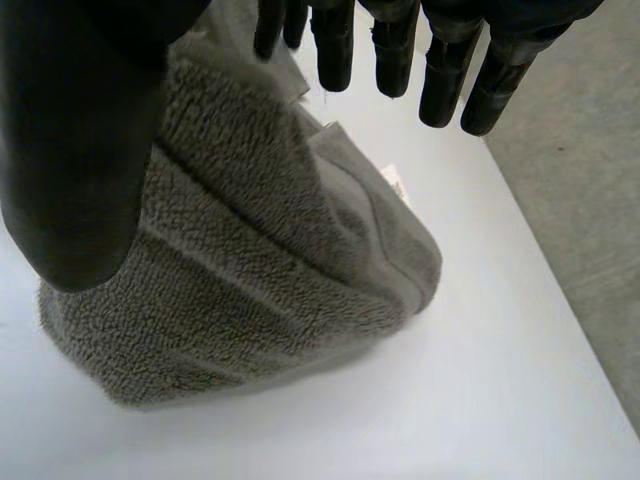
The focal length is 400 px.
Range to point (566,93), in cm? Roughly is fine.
65

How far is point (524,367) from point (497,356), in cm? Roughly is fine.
5

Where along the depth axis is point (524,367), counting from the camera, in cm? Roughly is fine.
44

